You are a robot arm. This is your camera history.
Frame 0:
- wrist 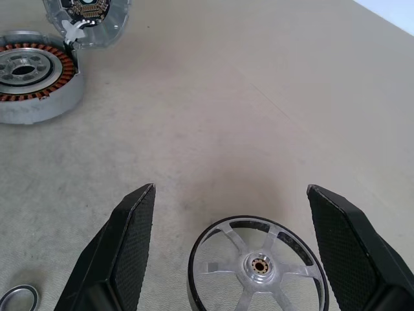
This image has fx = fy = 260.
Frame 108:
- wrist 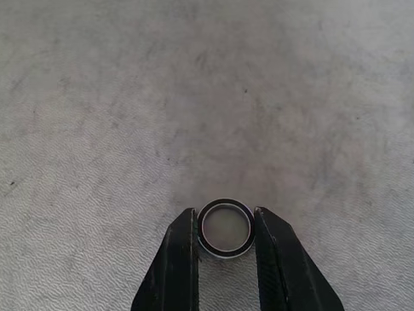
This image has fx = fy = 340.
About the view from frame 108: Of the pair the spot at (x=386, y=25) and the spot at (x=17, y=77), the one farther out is the spot at (x=386, y=25).
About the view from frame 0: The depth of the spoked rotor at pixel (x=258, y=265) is 0.143 meters.
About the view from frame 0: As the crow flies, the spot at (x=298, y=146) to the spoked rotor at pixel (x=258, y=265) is 0.131 meters.
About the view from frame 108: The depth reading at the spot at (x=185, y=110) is 0.136 meters.
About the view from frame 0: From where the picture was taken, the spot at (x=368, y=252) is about 0.067 meters away.
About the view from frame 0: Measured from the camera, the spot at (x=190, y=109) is 0.246 meters away.
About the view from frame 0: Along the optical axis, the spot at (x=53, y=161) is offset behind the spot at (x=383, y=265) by 0.133 meters.
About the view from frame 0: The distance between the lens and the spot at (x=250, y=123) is 0.246 meters.
